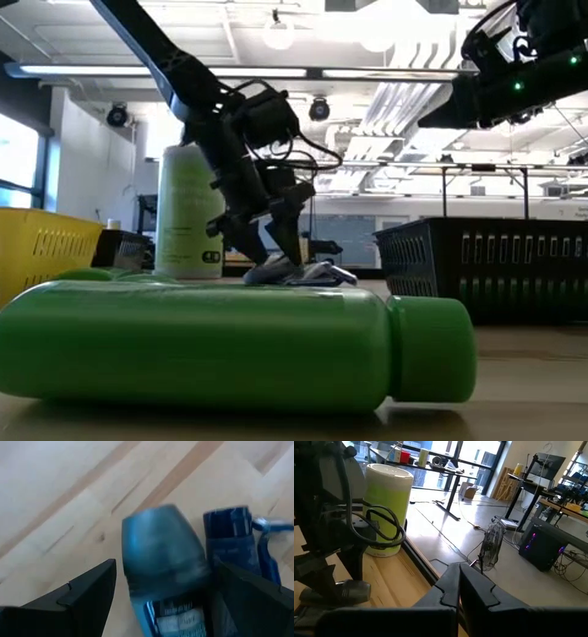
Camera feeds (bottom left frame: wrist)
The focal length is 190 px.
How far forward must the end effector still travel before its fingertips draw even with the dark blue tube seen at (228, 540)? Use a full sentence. The forward offset of the dark blue tube seen at (228, 540) from the gripper's fingertips along the gripper's axis is 0.9 cm.
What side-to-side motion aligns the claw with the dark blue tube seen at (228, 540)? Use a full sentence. Relative to the jaws, the side-to-side position of the dark blue tube seen at (228, 540) is 3.6 cm to the right.
